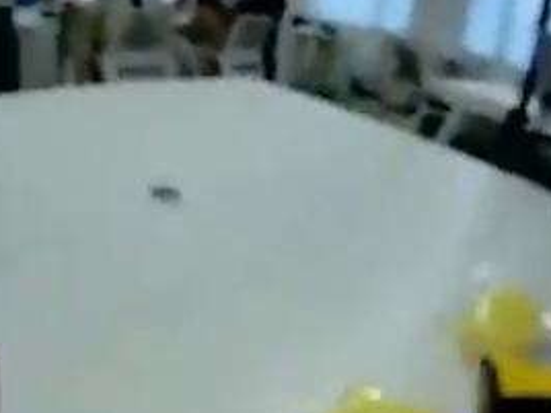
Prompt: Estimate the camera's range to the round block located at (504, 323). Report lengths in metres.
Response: Around 0.331 metres

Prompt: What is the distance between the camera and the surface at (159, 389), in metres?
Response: Around 0.274 metres

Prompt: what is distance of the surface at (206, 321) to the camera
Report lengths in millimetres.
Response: Around 345 millimetres

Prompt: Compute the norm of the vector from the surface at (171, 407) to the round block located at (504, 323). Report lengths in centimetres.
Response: Around 27.7 centimetres

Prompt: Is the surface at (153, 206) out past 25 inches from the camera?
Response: No

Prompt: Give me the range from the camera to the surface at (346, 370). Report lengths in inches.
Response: Around 12.6 inches

